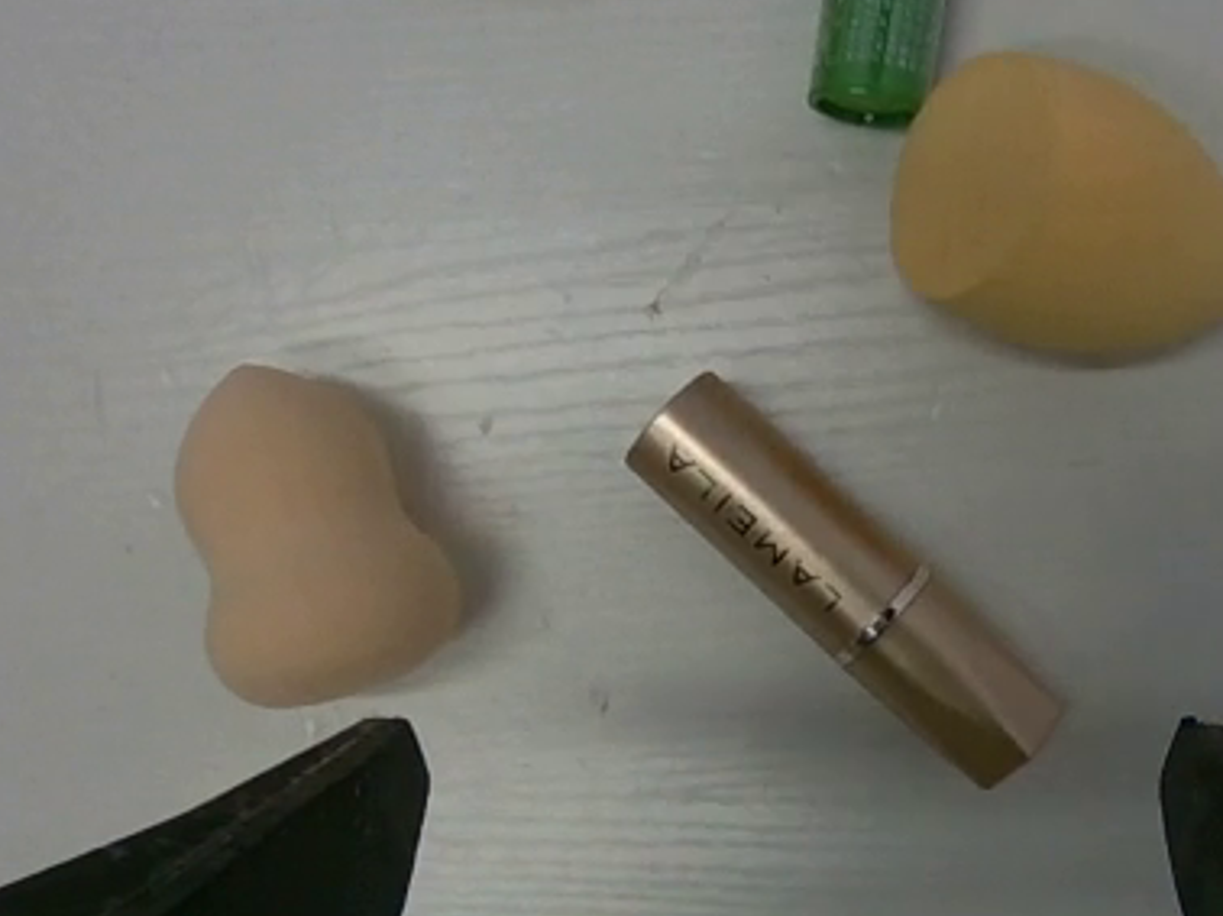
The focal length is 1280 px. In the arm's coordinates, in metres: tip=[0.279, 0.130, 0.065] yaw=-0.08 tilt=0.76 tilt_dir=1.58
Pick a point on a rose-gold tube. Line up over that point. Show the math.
Rose-gold tube: pixel (846, 580)
Where the gripper would land: (821, 666)
Error right in the picture ≈ 0.004 m
Error up in the picture ≈ 0.014 m
Picture right, in the arm's axes = (cos(yaw), sin(yaw)) = (cos(-0.08), sin(-0.08)) = (0.997, -0.080)
Picture up, in the arm's axes = (-sin(yaw), cos(yaw)) = (0.080, 0.997)
Move = error right × picture right + error up × picture up = 0.004 × (0.997, -0.080) + 0.014 × (0.080, 0.997) = (0.005, 0.014) m
Goal = tip + move = (0.279, 0.130) + (0.005, 0.014) = (0.284, 0.144) m
Length of the move = √(0.005² + 0.014²) = 0.015 m
Already lined up (within 0.02 m)? 0.015 < 0.02, so yes
